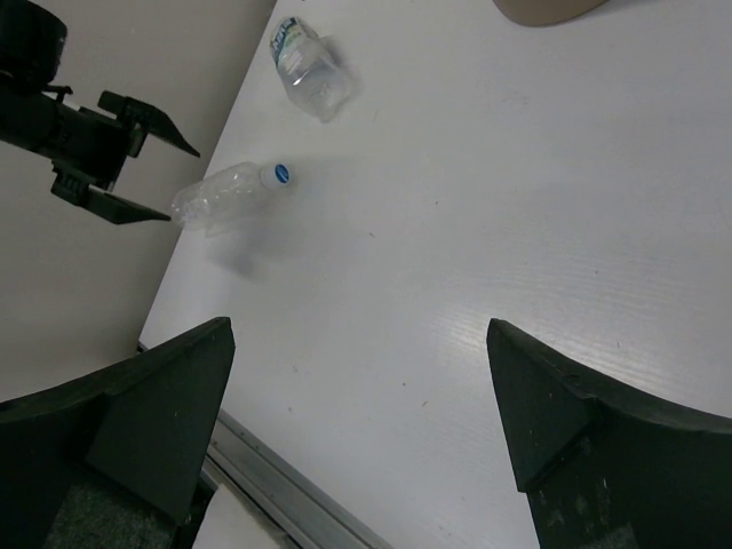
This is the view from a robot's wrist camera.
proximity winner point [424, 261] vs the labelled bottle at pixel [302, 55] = point [424, 261]
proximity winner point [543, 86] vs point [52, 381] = point [543, 86]
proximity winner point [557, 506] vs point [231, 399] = point [557, 506]
